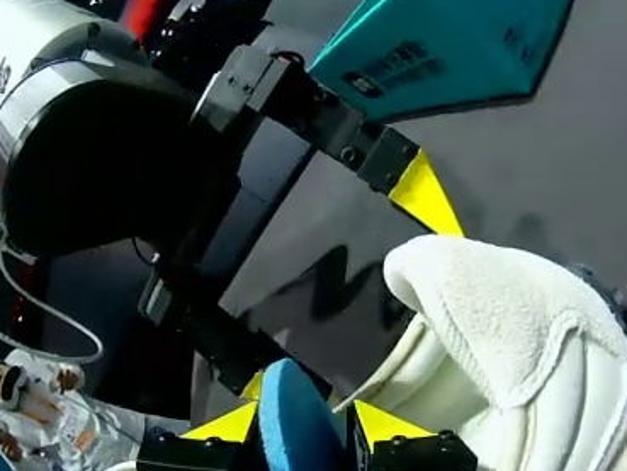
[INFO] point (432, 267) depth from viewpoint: 7 cm.
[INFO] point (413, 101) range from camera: 43 cm.
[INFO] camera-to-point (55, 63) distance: 9 cm.
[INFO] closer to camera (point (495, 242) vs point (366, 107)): Point (495, 242).
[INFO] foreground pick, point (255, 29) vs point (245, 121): Point (245, 121).
